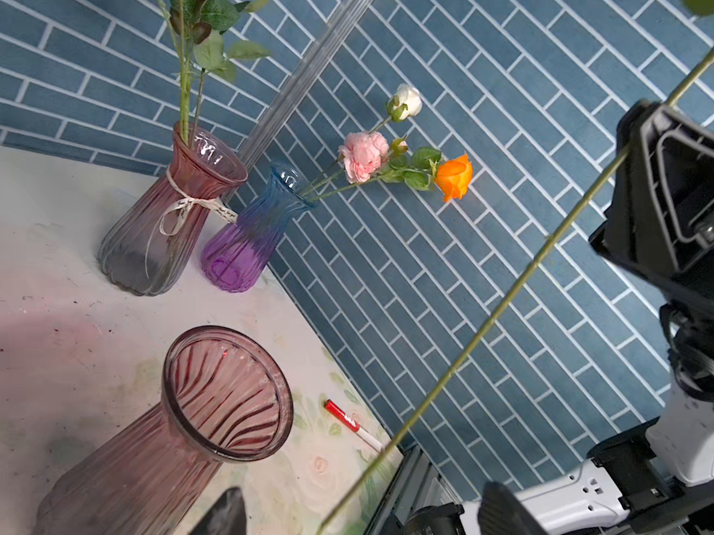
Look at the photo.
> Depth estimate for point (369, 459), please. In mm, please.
Approx. 642 mm
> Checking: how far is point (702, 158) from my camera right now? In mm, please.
Approx. 166 mm
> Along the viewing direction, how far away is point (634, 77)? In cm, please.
Approx. 60.8 cm
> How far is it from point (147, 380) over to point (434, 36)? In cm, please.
Approx. 74.1 cm
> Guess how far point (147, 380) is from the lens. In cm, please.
Approx. 44.8 cm
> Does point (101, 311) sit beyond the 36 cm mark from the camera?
Yep
